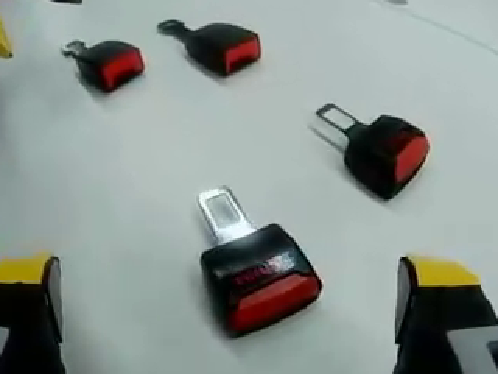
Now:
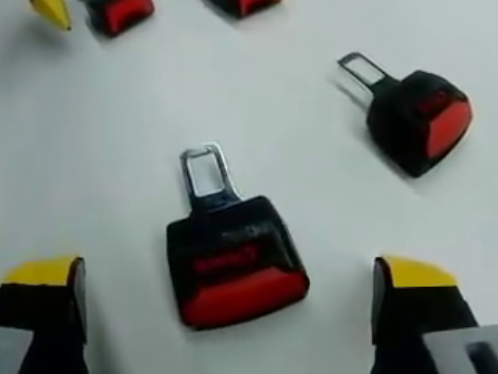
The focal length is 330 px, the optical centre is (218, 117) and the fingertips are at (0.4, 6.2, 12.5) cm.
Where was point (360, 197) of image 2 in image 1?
[345, 219]
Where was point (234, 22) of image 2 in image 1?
[219, 79]
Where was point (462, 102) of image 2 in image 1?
[421, 137]
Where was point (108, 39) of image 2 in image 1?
[104, 95]
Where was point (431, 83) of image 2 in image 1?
[395, 125]
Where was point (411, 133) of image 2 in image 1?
[382, 166]
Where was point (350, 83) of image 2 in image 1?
[328, 130]
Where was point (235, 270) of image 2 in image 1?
[266, 280]
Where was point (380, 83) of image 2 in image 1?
[352, 128]
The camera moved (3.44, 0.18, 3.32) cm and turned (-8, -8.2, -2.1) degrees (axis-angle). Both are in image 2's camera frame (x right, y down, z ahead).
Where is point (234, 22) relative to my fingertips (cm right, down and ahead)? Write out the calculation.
Match in image 1: (219, 79)
Lens distortion: small
Without the rotation = (219, 79) rotated by (8, 8.2, 2.1) degrees = (270, 31)
Shift in x = 270 − 234 = 36 px
Pixels from centre = 270 − 218 = 52 px
Depth = (focal length × move right − pixels from centre × move ahead) ÷ shift = (330 × 3.44 − 52 × 3.32) ÷ 36 = (1135.2 − 172.64) ÷ 36 = 962.56 ÷ 36 = 26.7 cm
Right of the camera ≈ 1.3 cm
Down from the camera ≈ -7.9 cm
Offset = (right, down, depth) − fingertips = (1.3, -7.9, 26.7) − (0.4, 6.2, 12.5) = (0.9, -14.1, 14.2) cm
If I closed now, would that point be between the fingertips? no
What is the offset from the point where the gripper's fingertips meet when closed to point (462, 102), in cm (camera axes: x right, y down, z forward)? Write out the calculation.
Match in image 1: (421, 137)
Lens distortion: too large to triangulate
Estimated depth ≈ 14.0 cm
Right of the camera ≈ 13.0 cm
Down from the camera ≈ -0.8 cm
Offset = (right, down, depth) − fingertips = (13.0, -0.8, 14.0) − (0.4, 6.2, 12.5) = (12.6, -7.0, 1.5) cm
If I closed now, would that point be between the fingertips? no
